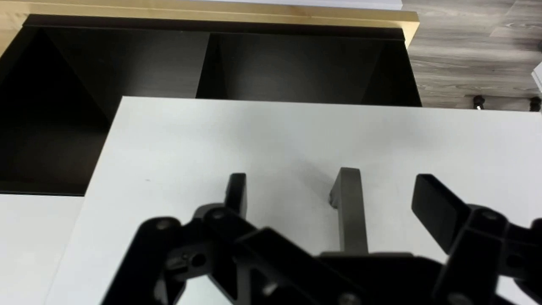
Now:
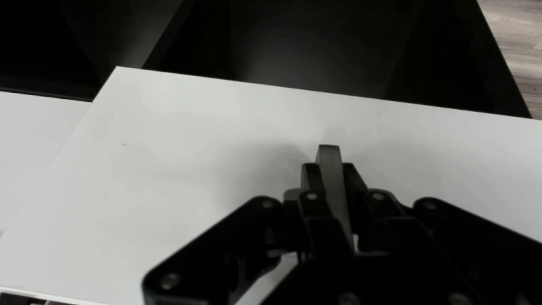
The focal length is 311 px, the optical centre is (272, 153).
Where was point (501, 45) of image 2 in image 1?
[460, 36]
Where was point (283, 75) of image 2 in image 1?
hidden
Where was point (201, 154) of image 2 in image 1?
hidden
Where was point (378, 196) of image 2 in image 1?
on the gripper
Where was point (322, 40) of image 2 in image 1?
[301, 88]
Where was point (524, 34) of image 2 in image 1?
[479, 25]
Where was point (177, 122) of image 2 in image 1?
hidden
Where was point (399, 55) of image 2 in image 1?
[363, 94]
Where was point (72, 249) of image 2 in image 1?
out of view
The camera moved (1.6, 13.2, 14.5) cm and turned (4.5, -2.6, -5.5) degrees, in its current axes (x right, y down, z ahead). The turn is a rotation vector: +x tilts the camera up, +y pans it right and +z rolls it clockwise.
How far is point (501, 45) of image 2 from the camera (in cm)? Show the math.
Same point in image 1: (460, 36)
Lens distortion: small
Without the rotation = (460, 36) rotated by (-4.5, 2.6, 5.5) degrees = (484, 79)
Shift in y = 79 - 45 = 34 px
Pixels from centre = 79 - 153 = -74 px
Depth = (focal length · move down - pixels from centre · move ahead) / shift = (311 · 13.2 - (-74) · 14.5) / 34 = (4105.2 - (-1073)) / 34 = 5178.2 / 34 = 152.3 cm
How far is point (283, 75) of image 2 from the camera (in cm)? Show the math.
Same point in image 1: hidden, so can't triangulate
Depth ≈ 68.4 cm
